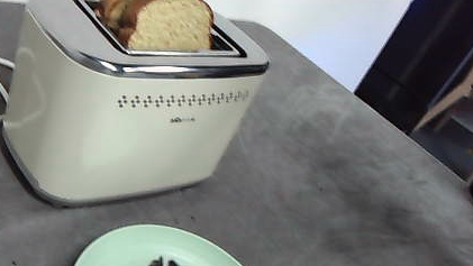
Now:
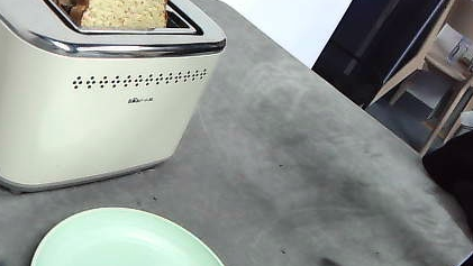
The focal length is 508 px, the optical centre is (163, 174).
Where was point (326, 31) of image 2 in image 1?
[369, 57]
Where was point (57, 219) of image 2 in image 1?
[97, 234]
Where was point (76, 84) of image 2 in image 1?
[121, 103]
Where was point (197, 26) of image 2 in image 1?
[240, 49]
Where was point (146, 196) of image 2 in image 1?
[184, 215]
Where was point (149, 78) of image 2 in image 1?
[192, 98]
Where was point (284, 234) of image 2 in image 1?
[323, 259]
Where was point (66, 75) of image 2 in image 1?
[112, 94]
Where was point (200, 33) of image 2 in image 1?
[243, 55]
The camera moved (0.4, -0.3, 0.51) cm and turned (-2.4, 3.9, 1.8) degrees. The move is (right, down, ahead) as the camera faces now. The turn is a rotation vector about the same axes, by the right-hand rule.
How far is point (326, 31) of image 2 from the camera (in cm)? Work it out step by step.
Same point in image 1: (369, 57)
Lens distortion: small
With the camera's turn undone = (369, 57) rotated by (2.4, -3.9, -1.8) degrees = (328, 32)
Disparity in x = 328 - 326 = 2 px, too small to triangulate
Estimated depth ≈ 172.9 cm
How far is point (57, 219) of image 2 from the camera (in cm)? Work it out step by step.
Same point in image 1: (97, 234)
Lens distortion: small
With the camera's turn undone = (97, 234) rotated by (2.4, -3.9, -1.8) degrees = (63, 216)
Disparity in x = 63 - 57 = 6 px, too small to triangulate
Estimated depth ≈ 51.6 cm
